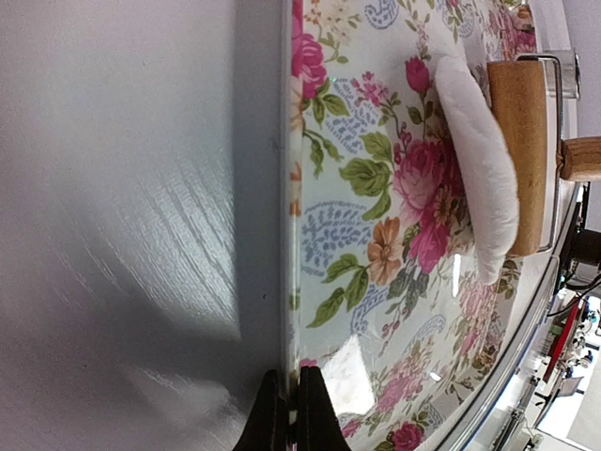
Q: depth check: the point at (205,260) beyond the point at (482,431)?
A: no
Q: For this image, determine the depth of the point at (257,238). Use inches.
A: 3.3 inches
Q: How far from the camera would you say the point at (505,170) is in inches?
A: 4.4 inches
Q: Please report the distance between the lens and the point at (295,11). Use inches.
A: 2.9 inches
Q: How far does the camera sit from the point at (324,360) in inches?
A: 4.1 inches
